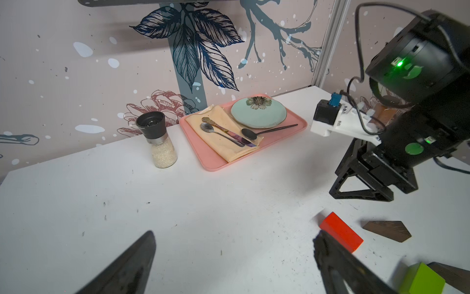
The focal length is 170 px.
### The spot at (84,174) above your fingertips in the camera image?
yes

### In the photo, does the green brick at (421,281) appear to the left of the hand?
no

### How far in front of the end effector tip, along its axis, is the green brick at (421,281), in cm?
7.0 cm

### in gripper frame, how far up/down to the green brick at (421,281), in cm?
down 19.5 cm

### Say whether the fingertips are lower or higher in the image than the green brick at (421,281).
higher

